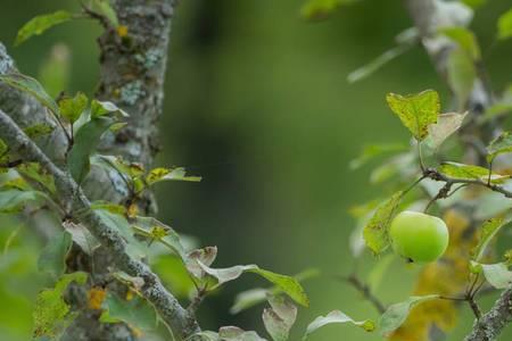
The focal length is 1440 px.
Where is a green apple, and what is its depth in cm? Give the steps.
Pixel: (419, 236)
Endpoints: (390, 226), (447, 246)
Size in pixels = sqrt((447 - 390)**2 + (246 - 226)**2) = 60 px
True size ~ 4.6 cm
Distance = focal length * true size / size in pixels = 1440 * 4.6 / 60 = 110.4 cm
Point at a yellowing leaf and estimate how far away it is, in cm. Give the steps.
Pixel: (381, 224)
Endpoints: (371, 249), (396, 192)
Size in pixels = sqrt((396 - 371)**2 + (249 - 192)**2) = 62 px
True size ~ 4.8 cm
Distance = focal length * true size / size in pixels = 1440 * 4.8 / 62 = 111.5 cm
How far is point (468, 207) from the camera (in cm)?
184.5
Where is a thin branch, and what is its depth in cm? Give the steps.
Pixel: (365, 292)
Endpoints: (348, 276), (385, 310)
Size in pixels = sqrt((385 - 348)**2 + (310 - 276)**2) = 50 px
True size ~ 6.0 cm
Distance = focal length * true size / size in pixels = 1440 * 6.0 / 50 = 172.8 cm
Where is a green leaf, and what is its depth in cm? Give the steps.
Pixel: (267, 275)
Endpoints: (198, 263), (305, 292)
Size in pixels = sqrt((305 - 198)**2 + (292 - 263)**2) = 111 px
True size ~ 8.7 cm
Distance = focal length * true size / size in pixels = 1440 * 8.7 / 111 = 112.9 cm
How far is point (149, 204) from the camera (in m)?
1.40
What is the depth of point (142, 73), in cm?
143.0
